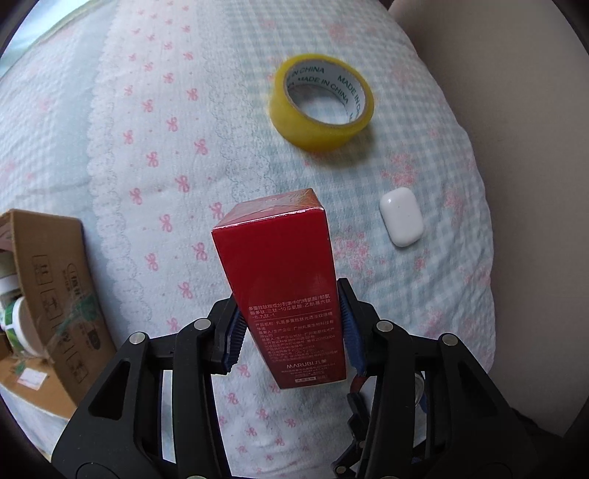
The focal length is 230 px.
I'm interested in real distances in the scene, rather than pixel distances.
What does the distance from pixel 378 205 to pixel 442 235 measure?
101mm

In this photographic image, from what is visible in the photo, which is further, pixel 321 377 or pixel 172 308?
pixel 172 308

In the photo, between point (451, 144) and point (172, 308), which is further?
point (451, 144)

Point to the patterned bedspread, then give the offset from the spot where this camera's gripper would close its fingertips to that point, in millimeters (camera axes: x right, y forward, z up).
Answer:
(154, 110), offset (-135, 37, 146)

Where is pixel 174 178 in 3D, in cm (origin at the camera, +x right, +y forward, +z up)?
(-10.4, 17.3, 4.1)

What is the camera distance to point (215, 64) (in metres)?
0.18

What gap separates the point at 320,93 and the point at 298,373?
24.6 centimetres

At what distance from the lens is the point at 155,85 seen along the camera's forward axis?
16.7 cm

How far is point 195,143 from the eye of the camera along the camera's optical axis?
0.586ft

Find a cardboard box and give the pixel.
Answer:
(55, 287)

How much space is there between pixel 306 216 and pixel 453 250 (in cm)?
25.6

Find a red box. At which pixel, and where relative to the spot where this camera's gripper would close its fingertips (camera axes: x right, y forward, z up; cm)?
(279, 272), offset (-0.5, -4.7, 1.7)

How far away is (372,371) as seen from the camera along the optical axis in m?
0.07

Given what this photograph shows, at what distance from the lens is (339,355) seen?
102 mm

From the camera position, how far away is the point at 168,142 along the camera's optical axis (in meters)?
0.17

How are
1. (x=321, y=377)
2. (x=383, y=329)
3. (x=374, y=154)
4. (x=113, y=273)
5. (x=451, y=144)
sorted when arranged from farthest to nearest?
(x=451, y=144), (x=374, y=154), (x=113, y=273), (x=321, y=377), (x=383, y=329)

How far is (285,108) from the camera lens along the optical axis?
168 mm

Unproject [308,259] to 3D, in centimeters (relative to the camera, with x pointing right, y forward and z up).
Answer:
(0.5, 8.2, -1.2)

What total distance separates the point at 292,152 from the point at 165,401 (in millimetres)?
286

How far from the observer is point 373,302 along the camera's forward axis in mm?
210
